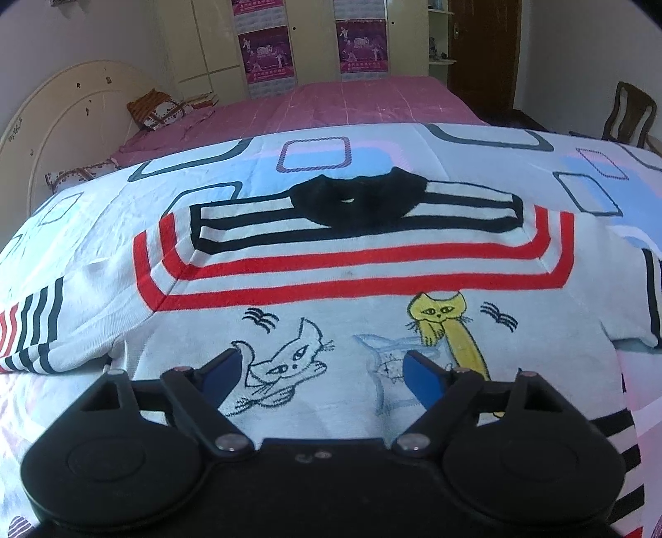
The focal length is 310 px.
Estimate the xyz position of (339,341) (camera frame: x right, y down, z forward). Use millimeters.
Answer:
(11, 44, 216)

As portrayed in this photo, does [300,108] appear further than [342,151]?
Yes

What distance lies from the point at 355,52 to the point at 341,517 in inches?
101.29

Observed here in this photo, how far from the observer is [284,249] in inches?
11.30

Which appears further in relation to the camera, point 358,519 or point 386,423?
point 386,423

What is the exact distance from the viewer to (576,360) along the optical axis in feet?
0.558

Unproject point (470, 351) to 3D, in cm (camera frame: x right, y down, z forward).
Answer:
(10.3, 5.0, 19.5)

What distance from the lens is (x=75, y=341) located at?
0.225 metres

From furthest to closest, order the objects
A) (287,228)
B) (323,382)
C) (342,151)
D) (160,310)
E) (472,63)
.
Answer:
(472,63) > (342,151) > (287,228) > (160,310) > (323,382)

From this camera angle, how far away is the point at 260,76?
1.995 m

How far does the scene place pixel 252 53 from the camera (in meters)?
1.846

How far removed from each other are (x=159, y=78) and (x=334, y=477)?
99.04 inches

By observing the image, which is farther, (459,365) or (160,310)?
(160,310)

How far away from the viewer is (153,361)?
211 mm

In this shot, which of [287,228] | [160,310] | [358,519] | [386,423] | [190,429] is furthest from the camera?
[287,228]

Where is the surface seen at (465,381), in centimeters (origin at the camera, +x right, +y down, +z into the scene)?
(4.5, 3.2, 8.7)

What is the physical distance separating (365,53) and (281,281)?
2.408 m

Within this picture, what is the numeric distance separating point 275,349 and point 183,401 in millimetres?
144

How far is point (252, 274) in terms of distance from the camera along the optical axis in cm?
26.9

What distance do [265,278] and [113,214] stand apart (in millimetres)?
325

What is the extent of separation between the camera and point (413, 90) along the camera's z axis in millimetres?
1361

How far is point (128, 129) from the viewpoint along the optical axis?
137.6cm

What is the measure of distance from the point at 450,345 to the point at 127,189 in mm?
543
